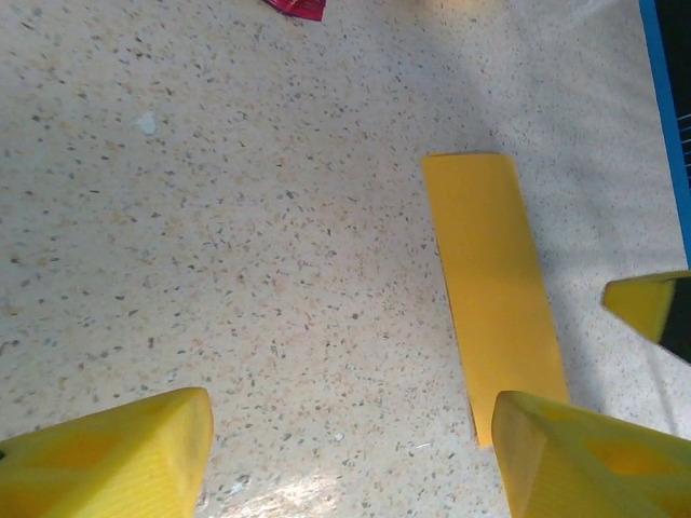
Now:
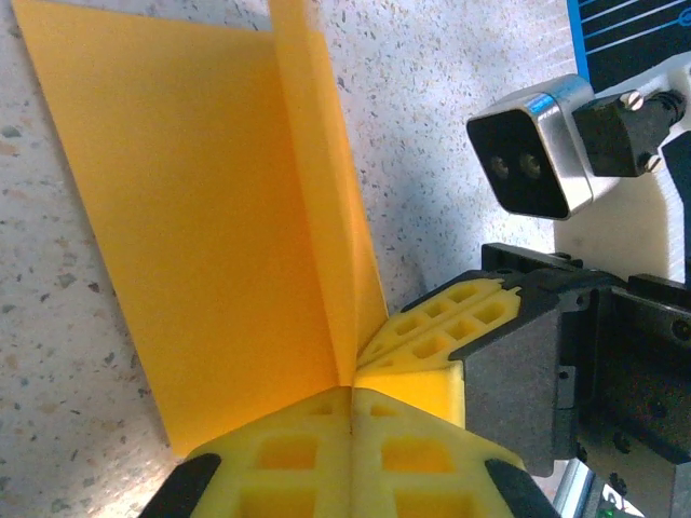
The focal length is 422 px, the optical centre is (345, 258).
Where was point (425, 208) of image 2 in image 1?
[536, 246]
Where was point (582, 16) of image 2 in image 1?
[687, 161]
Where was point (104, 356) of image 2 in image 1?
[405, 243]
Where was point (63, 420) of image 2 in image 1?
[393, 258]
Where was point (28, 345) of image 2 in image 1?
[390, 229]
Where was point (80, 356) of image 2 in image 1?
[400, 240]
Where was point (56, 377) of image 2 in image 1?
[394, 243]
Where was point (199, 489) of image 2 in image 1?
on the gripper
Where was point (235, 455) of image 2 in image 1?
on the gripper
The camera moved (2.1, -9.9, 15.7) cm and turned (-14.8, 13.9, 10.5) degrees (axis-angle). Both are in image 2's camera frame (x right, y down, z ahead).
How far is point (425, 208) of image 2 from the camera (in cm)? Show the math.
Match in image 1: (536, 246)
Lens distortion: small
Corrected for the turn = (536, 246) rotated by (14.8, -13.9, -10.5) degrees = (414, 114)
Disparity in y = 114 − 208 = -94 px
Pixels from centre = 114 − 258 = -144 px
Depth = (focal length × move down − pixels from centre × move ahead) / disparity = (422 × (-9.9) − (-144) × 15.7) / (-94) = (-4177.8 − (-2260.8)) / (-94) = -1917 / (-94) = 20.4 cm
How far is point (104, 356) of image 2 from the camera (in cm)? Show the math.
Match in image 1: (405, 243)
Lens distortion: small
Corrected for the turn = (405, 243) rotated by (14.8, -13.9, -10.5) degrees = (288, 129)
Disparity in y = 129 − 356 = -227 px
Pixels from centre = 129 − 258 = -129 px
Depth = (focal length × move down − pixels from centre × move ahead) / disparity = (422 × (-9.9) − (-129) × 15.7) / (-227) = (-4177.8 − (-2025.3)) / (-227) = -2152.5 / (-227) = 9.5 cm
